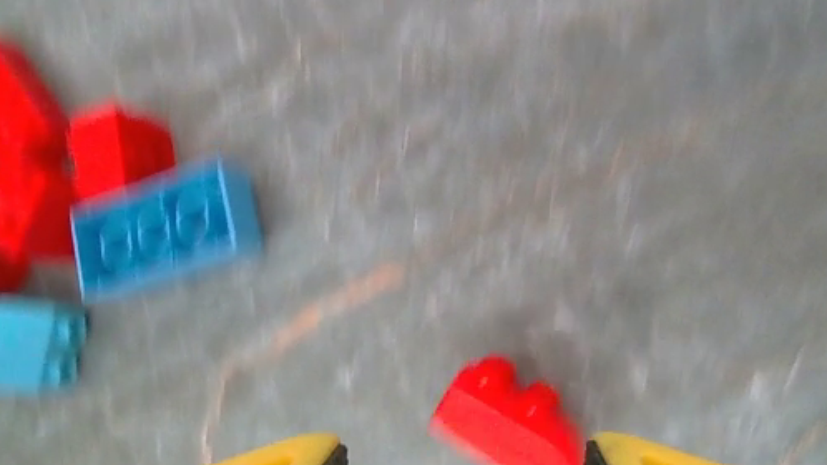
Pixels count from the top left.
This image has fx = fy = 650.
Q: What gripper opening do I need for the blue brick at column 181, row 223?
A: 2cm
B: 4cm
A: B
Q: How long is the blue brick at column 181, row 223 at its longest point?
A: 4cm
B: 7cm
A: B
Q: Range to the blue brick at column 181, row 223?
A: 12cm
B: 45cm
C: 90cm
D: 23cm
A: D
